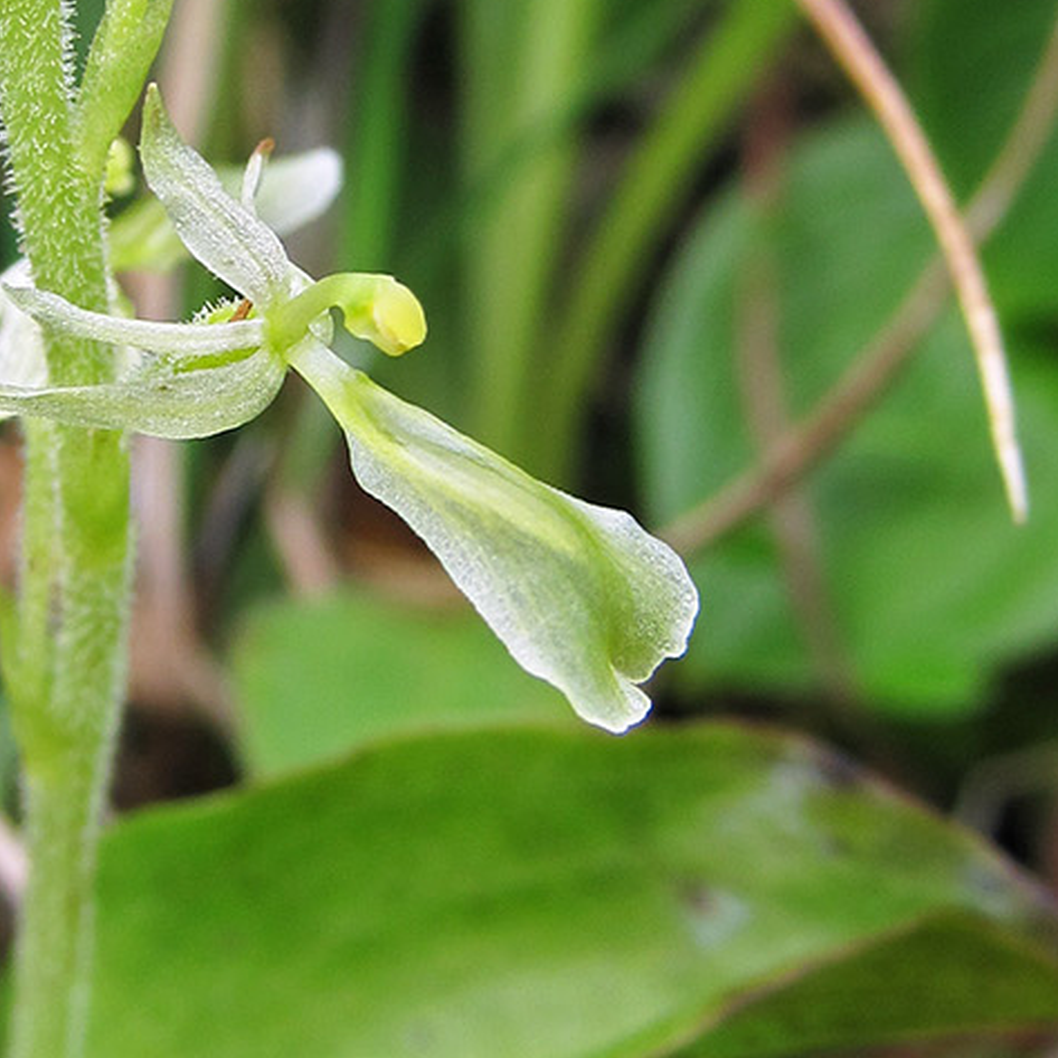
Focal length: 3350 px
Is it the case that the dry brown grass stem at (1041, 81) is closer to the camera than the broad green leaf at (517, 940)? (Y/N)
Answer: N
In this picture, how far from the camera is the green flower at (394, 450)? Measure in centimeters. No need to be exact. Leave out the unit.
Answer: 8
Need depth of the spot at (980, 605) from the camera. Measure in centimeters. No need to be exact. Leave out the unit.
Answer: 13
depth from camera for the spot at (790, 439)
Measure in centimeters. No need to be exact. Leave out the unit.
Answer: 13
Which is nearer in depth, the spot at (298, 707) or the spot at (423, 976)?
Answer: spot at (423, 976)
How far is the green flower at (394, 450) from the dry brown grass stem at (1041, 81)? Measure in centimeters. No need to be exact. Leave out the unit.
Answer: 5
